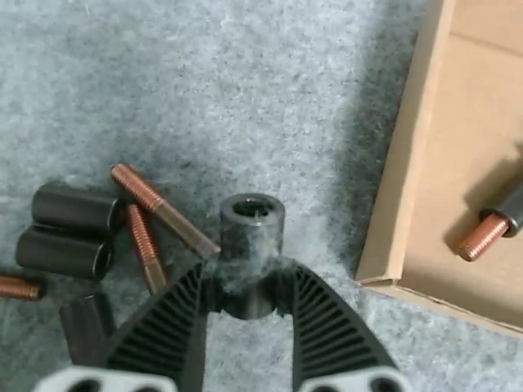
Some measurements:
Now find how far the box at (456, 150) is from the copper bolt at (494, 224).
[A] 2.5 cm
[B] 4.2 cm
[B]
length the copper bolt at (494, 224) please
[A] 4.6 cm
[B] 2.6 cm
[B]
distance from camera to the box at (456, 150)?
[A] 18.6 cm
[B] 11.9 cm
[C] 7.6 cm
[D] 29.1 cm
[A]
